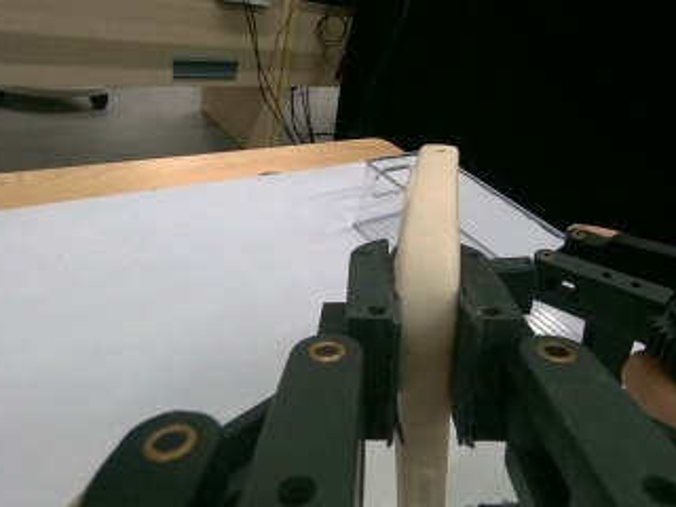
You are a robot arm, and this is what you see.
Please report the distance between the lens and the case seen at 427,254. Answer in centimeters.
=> It's roughly 9.2 cm from the lens.
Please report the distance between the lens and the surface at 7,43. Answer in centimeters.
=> It's roughly 117.7 cm from the lens.
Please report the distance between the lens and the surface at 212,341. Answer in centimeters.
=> It's roughly 31.5 cm from the lens.
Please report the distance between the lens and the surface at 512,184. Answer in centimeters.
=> It's roughly 129.6 cm from the lens.
